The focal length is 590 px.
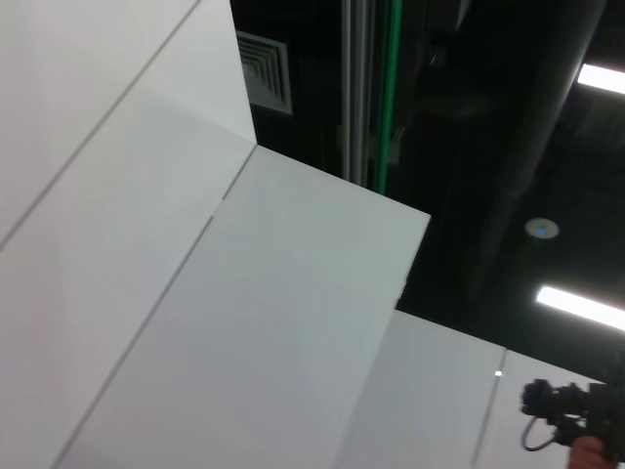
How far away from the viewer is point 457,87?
348.6 cm

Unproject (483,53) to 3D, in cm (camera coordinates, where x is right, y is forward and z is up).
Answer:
(95.3, 321.9, 98.8)

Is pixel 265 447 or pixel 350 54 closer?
pixel 265 447

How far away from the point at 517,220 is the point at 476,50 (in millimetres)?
1677

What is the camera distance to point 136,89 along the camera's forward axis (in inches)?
33.72

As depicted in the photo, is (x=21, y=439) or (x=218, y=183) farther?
(x=218, y=183)

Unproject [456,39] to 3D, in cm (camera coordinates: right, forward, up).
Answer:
(80.8, 322.1, 106.3)

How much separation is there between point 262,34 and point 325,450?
302.7cm

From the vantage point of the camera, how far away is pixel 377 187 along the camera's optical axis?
4258 mm

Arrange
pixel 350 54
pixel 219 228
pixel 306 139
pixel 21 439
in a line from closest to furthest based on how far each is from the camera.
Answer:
1. pixel 21 439
2. pixel 219 228
3. pixel 350 54
4. pixel 306 139

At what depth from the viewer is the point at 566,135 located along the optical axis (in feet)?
11.679

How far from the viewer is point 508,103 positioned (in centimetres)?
345.4

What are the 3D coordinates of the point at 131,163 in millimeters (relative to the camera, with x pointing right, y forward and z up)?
(-259, 887, 109)

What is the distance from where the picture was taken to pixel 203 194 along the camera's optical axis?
43.78 inches

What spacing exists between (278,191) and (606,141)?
2.950 metres

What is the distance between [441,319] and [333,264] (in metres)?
4.325

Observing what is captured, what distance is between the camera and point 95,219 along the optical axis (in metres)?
0.826

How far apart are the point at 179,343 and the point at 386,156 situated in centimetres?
313.4

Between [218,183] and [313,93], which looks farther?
[313,93]

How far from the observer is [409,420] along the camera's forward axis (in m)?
1.486

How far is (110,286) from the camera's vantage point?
890mm

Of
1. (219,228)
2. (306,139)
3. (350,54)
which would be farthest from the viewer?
(306,139)

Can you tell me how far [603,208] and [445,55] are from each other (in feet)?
5.167
